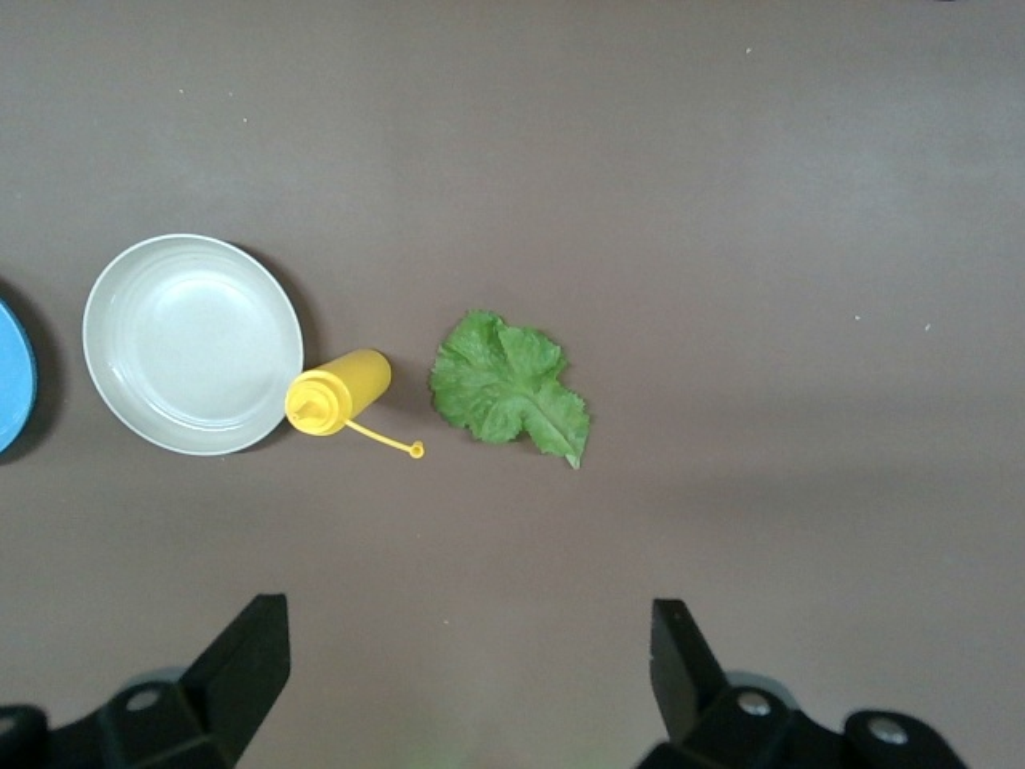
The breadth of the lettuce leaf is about 14.0 cm.
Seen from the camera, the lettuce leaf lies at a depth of 56.3 cm.
